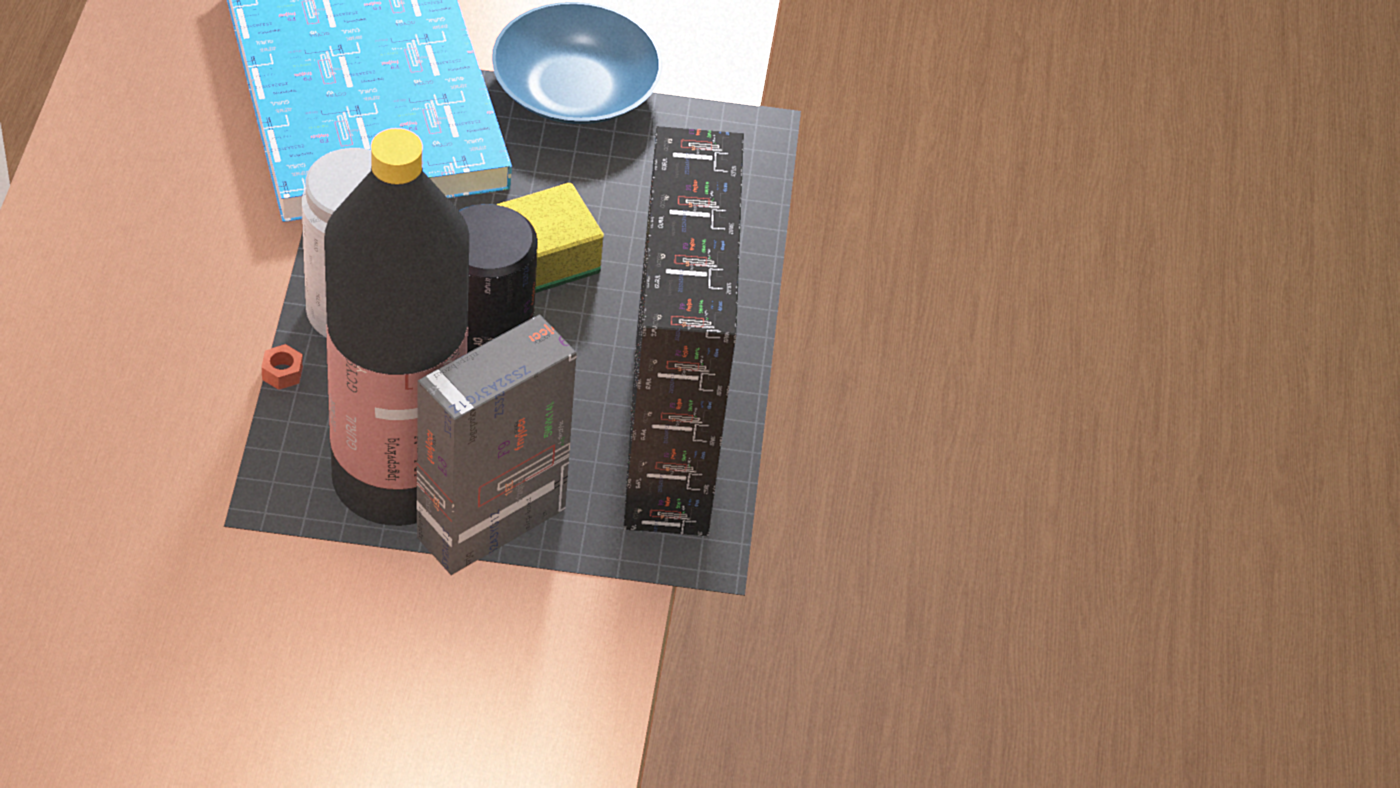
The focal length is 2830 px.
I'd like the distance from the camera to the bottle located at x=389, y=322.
171 centimeters
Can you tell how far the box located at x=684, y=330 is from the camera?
172 centimeters
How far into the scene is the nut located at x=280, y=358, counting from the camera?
194 centimeters
